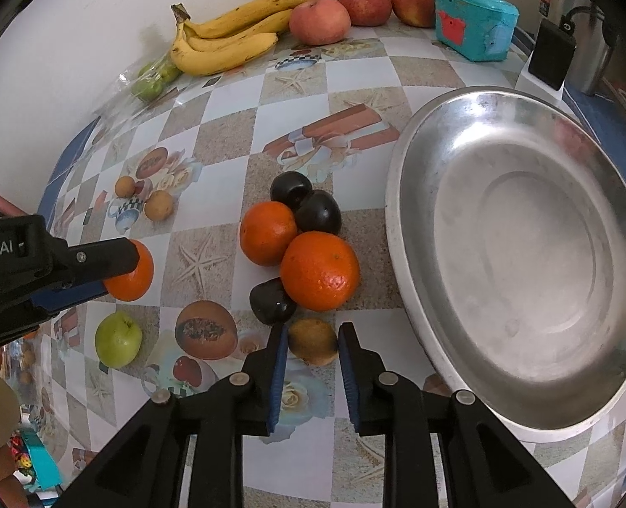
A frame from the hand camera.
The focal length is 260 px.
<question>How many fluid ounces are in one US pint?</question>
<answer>16 US fluid ounces</answer>
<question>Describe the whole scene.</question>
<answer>A table with a checkered cloth holds orange fruits, dark oval items, a green apple-like fruit and a large empty metal dish. Bananas and reddish round fruits sit at the far end near a white wall. Black gripper jaws reach in from the bottom, and another black device holds an orange item at the left.</answer>
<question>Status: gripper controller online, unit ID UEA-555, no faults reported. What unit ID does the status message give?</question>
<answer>UEA-555</answer>
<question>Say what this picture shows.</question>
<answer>A black gripper reaches over a patterned tablecloth with fruit on it, next to a big oval metal dish.</answer>
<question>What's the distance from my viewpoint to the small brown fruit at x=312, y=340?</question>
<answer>12.3 cm.</answer>
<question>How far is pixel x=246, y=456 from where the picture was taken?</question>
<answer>Its depth is about 12.3 cm.</answer>
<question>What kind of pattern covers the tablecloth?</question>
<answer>Checkered squares with printed pictures such as starfish</answer>
